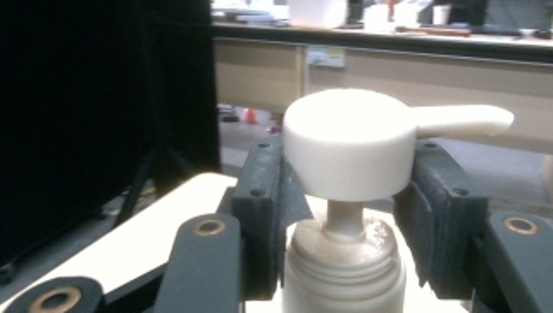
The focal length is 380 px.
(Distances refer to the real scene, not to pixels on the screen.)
1. what is distance between the spot at pixel 135,236 and the spot at pixel 40,215
Roughly is fine. Don't use digits.
three feet
2. How far is the spot at pixel 50,110 from where the picture was taken? Roughly is fine. Don't use digits.
four feet
3. How far off is the spot at pixel 50,110 from the spot at pixel 329,69? Roughly is fine. Don't use digits.
three feet
4. What's the depth to the spot at pixel 154,212? Roughly is fine. Don't use digits.
two feet
5. What's the depth to the spot at pixel 329,69? Roughly is fine. Don't use digits.
five feet
6. Estimate the real-world distance between the spot at pixel 154,212 and the spot at pixel 255,12. Roughly is fine. Don't use digits.
five feet
7. I'm trying to figure out if the spot at pixel 40,215 or the spot at pixel 255,12 is closer to the camera. Which?
the spot at pixel 40,215
